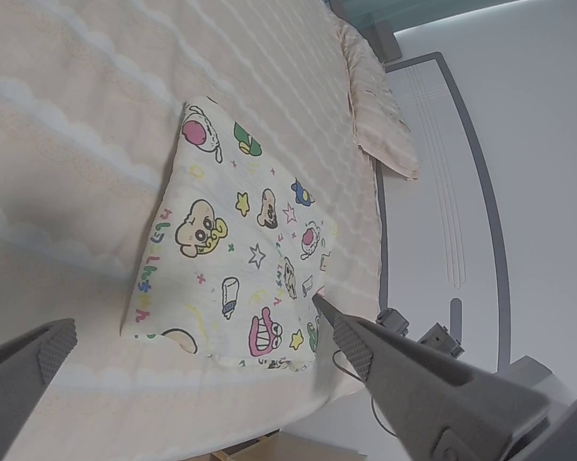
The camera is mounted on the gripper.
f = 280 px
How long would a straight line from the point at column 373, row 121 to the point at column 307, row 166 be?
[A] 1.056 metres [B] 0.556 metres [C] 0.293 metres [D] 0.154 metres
[B]
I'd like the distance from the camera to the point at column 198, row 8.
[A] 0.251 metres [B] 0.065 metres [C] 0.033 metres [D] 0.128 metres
[A]
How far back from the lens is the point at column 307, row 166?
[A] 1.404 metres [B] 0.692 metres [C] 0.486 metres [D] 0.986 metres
[C]
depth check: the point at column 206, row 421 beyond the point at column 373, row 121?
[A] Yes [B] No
[B]
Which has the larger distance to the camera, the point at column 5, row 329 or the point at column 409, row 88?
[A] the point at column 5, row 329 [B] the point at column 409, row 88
[B]
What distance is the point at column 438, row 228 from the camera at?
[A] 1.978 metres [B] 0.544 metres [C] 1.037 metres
[C]
